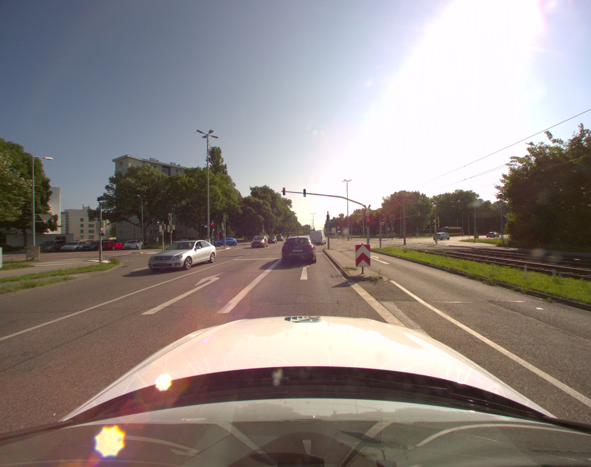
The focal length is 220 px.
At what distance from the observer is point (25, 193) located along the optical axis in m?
20.3

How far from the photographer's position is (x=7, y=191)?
19274 millimetres

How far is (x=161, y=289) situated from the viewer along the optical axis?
6667 millimetres

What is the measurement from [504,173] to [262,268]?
3221 cm

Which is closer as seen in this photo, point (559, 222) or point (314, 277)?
point (314, 277)

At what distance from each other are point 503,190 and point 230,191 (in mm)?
47483

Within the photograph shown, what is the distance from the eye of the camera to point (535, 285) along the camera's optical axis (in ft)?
20.0

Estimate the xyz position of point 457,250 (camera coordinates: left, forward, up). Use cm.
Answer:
(-1473, 2064, -167)

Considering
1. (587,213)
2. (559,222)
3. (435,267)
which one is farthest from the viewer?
(559,222)

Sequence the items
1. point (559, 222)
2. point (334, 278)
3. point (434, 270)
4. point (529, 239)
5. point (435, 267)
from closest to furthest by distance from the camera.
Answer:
point (334, 278) < point (434, 270) < point (435, 267) < point (559, 222) < point (529, 239)

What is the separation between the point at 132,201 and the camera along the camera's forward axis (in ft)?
152

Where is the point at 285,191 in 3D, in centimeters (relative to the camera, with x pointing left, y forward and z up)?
(161, 2456, 448)

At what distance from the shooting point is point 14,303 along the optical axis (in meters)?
5.74

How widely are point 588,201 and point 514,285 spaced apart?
21.4m

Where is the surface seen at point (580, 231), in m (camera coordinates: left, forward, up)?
(-25.07, 19.75, 0.10)

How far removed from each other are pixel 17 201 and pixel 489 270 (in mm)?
33472

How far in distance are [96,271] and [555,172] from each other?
3595cm

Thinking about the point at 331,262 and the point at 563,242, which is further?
the point at 563,242

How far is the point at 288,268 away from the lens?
9.88m

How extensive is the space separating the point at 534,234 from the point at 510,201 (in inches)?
189

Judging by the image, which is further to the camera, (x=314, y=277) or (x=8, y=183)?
(x=8, y=183)

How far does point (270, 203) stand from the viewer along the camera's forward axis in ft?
212

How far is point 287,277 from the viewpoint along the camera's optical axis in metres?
7.89
